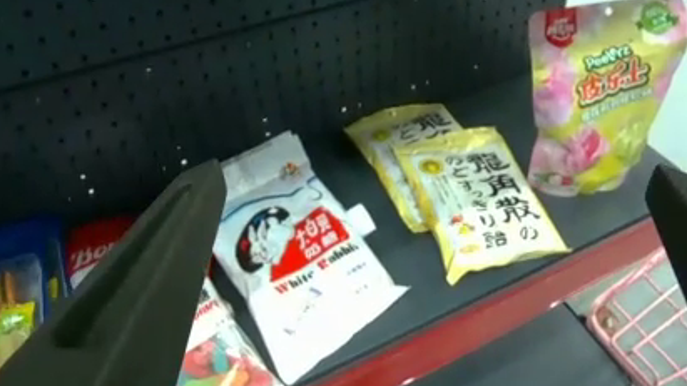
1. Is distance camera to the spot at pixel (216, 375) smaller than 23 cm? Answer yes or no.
no
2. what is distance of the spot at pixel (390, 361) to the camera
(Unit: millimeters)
Looks like 483 mm.
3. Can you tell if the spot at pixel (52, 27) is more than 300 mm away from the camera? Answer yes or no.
yes
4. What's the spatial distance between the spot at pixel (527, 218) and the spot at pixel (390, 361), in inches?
I get 7.9 in.
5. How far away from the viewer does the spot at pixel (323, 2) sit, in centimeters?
It's roughly 57.0 cm from the lens.
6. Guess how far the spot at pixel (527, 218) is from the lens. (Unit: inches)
Somewhere near 21.4 in.
